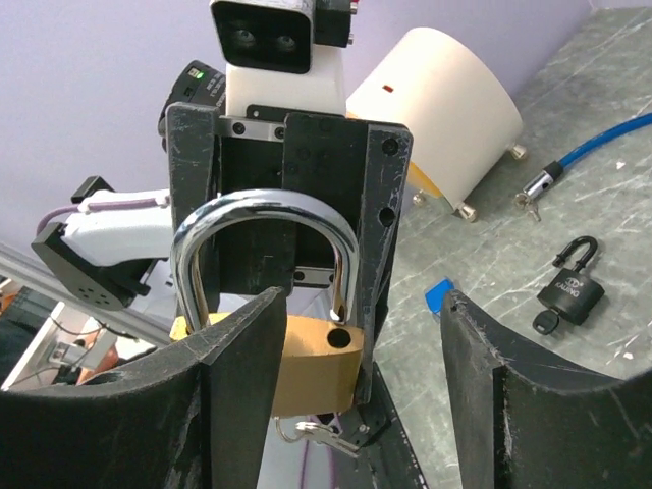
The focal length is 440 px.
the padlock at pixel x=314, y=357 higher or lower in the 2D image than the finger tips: lower
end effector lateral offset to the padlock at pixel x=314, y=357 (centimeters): 1.7 left
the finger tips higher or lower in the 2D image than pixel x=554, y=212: lower
